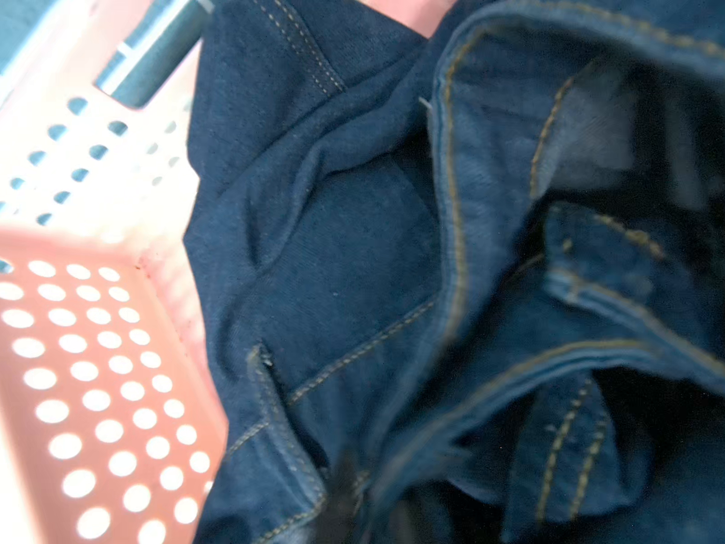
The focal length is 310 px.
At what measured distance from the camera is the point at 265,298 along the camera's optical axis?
0.425 feet

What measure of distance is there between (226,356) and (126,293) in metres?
0.10

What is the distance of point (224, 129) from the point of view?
133mm

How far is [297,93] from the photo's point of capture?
134 millimetres

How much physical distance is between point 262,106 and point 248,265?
6.3 centimetres

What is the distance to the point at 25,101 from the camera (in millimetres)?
129

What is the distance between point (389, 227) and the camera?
123mm

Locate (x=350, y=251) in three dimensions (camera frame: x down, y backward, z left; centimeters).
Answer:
(-0.7, -12.4, 0.5)

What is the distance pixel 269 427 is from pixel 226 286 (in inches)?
2.26

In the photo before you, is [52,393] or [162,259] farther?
[162,259]

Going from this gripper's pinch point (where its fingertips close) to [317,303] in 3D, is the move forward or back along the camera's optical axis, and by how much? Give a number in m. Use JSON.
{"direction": "forward", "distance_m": 0.031}

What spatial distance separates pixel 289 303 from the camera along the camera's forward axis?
0.13 metres

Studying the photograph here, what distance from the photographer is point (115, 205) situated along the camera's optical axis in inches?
6.92

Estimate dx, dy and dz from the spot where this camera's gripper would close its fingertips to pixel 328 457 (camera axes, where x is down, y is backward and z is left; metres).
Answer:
(0.009, -0.016, 0.013)

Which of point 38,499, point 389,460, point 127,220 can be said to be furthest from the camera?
point 127,220

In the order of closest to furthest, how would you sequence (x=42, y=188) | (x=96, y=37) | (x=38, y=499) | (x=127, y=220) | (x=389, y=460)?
(x=389, y=460)
(x=38, y=499)
(x=96, y=37)
(x=42, y=188)
(x=127, y=220)

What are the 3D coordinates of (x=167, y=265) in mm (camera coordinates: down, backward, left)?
(-3, -196, 123)

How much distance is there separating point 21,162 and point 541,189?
0.684 ft

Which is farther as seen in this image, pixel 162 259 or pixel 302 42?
pixel 162 259

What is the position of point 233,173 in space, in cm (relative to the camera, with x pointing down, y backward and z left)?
(-4.0, -13.6, 5.6)

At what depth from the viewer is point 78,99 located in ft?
0.45

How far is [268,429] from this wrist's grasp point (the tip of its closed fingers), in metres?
0.04

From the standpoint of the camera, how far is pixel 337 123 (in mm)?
129

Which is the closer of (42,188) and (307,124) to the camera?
(307,124)

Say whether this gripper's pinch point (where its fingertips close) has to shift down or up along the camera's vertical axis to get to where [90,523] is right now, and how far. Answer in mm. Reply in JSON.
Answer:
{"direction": "down", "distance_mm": 32}

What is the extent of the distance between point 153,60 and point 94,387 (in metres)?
0.14

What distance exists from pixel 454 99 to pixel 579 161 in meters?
0.04
